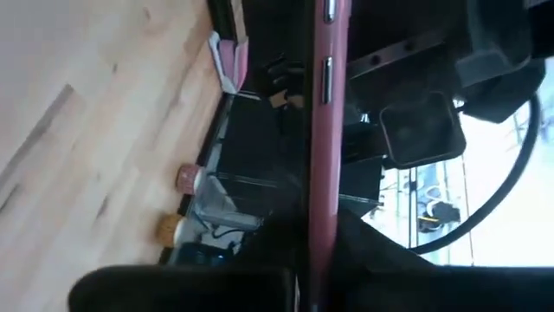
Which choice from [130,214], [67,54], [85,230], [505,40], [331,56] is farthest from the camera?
[130,214]

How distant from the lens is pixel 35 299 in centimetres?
28.3

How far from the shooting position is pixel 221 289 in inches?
1.38

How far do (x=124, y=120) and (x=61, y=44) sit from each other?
0.122 meters

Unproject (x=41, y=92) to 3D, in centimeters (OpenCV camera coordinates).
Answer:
(-21.5, -5.9, 25.2)

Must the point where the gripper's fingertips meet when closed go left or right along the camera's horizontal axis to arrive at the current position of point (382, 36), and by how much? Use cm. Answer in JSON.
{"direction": "right", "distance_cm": 4.7}

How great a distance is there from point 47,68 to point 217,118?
17.75 inches

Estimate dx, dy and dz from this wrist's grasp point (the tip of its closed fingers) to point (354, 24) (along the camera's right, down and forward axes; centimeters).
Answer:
(3.3, -9.4, 5.0)

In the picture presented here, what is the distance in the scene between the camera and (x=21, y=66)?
0.757 feet

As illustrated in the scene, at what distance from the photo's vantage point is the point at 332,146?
0.072 metres

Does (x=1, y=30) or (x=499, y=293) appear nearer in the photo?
(x=499, y=293)

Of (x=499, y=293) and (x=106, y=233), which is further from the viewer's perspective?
(x=106, y=233)

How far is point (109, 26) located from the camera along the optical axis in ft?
1.029

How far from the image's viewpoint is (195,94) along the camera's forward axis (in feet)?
1.865

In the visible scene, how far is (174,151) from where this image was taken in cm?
52.4

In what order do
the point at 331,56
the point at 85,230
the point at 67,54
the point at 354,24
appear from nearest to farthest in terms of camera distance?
the point at 331,56 < the point at 354,24 < the point at 67,54 < the point at 85,230

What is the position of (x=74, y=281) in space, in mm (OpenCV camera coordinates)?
(-244, 147, 330)

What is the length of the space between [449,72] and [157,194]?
0.468 metres

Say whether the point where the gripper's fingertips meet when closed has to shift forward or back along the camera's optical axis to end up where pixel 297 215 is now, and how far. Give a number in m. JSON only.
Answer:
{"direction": "back", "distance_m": 0.026}

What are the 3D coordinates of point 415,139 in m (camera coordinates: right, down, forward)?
(0.090, -0.012, 0.184)

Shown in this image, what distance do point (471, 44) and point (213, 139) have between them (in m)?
0.603

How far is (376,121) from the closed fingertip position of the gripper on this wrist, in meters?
0.109

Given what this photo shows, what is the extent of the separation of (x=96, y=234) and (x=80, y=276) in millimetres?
52

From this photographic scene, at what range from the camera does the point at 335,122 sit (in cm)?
7.1

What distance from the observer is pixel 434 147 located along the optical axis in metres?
0.181

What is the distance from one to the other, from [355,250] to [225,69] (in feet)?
2.079

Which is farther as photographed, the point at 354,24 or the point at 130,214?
the point at 130,214
